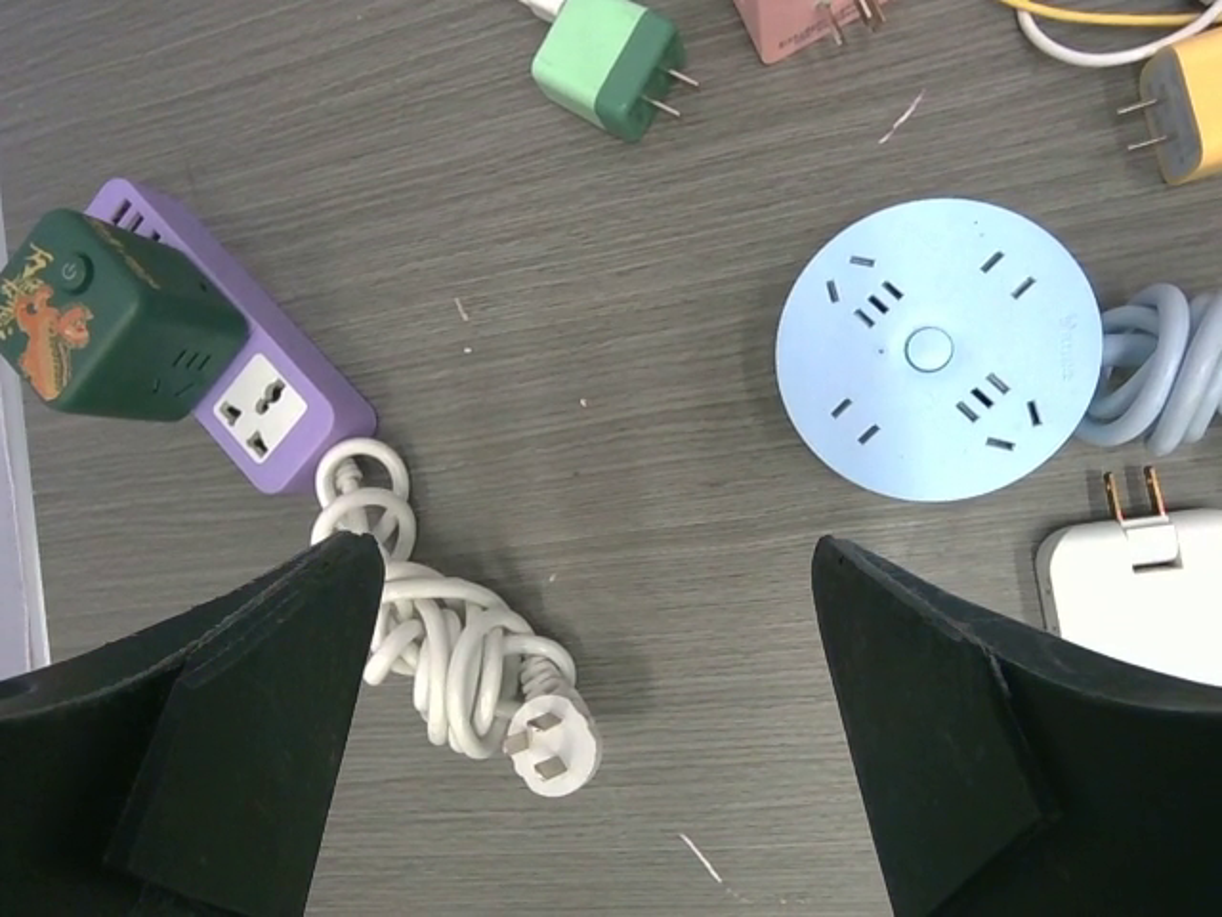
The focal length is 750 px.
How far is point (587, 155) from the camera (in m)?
0.30
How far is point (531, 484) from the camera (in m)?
0.31
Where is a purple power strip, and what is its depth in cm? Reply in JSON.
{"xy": [337, 415], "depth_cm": 29.9}
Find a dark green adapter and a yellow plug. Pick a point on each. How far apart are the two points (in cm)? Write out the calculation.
Dark green adapter: pixel (117, 329), depth ≈ 25.2 cm
Yellow plug: pixel (1180, 77), depth ≈ 23.2 cm
Offset across the image ≈ 35.4 cm
Depth offset = 25.2 − 23.2 = 2.0 cm
Distance = √(offset across the image² + depth offset²) = √(35.4² + 2.0²) = 35.5 cm
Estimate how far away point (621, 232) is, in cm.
30.0
